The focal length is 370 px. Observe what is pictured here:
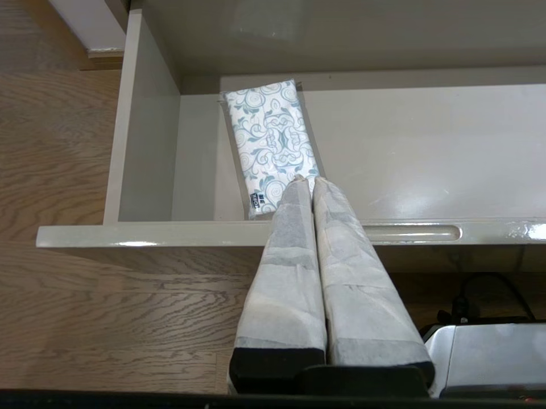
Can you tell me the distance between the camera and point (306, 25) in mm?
472

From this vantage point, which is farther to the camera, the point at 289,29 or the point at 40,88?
the point at 40,88

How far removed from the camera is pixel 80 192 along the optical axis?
98.2cm

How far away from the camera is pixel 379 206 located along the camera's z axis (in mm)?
507

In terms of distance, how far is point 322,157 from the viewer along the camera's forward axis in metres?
0.533

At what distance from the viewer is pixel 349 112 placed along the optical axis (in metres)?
0.549

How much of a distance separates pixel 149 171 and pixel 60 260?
63.6 cm

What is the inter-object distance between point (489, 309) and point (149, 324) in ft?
2.551

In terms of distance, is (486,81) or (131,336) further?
(131,336)

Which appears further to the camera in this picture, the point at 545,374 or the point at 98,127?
the point at 98,127

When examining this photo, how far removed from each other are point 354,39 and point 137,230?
377 mm

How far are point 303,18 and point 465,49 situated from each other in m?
0.235

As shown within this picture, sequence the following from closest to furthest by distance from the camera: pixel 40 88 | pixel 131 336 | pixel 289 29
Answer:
pixel 289 29
pixel 131 336
pixel 40 88

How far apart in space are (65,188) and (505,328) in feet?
3.393

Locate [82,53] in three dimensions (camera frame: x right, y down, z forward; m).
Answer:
(-0.544, -0.431, 1.068)

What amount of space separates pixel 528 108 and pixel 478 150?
0.102m

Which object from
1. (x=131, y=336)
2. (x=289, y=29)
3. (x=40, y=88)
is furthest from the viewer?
(x=40, y=88)

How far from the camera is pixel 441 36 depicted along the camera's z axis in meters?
0.487

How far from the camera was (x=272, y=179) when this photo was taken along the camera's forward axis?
1.586 ft

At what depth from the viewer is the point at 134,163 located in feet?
1.336

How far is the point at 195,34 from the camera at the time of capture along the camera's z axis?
1.606ft

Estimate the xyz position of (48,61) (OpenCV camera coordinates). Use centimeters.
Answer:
(-67.3, -42.8, 112.0)

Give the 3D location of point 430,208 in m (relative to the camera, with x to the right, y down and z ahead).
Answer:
(0.214, 0.005, 0.501)
